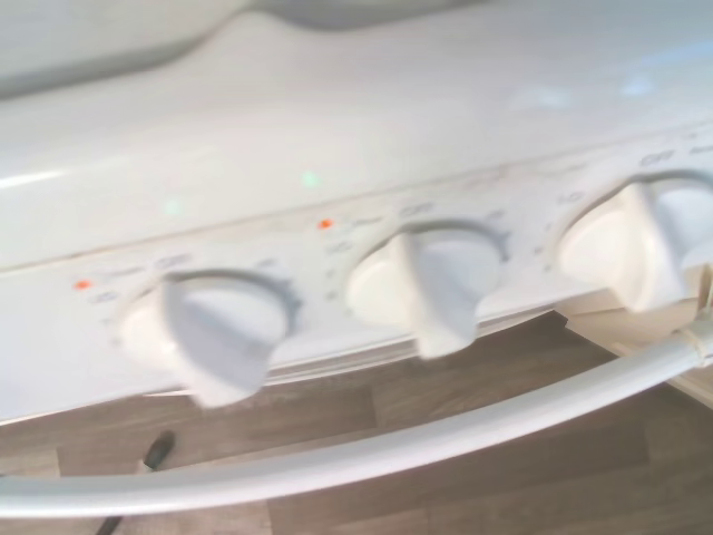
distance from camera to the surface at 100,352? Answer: 22.1 cm
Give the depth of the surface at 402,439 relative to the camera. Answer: 29.5 cm
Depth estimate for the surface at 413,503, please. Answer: 106.6 cm
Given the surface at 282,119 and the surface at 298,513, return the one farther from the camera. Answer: the surface at 298,513
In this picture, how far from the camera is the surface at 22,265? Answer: 17.8 cm
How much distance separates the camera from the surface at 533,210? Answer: 20.2 cm
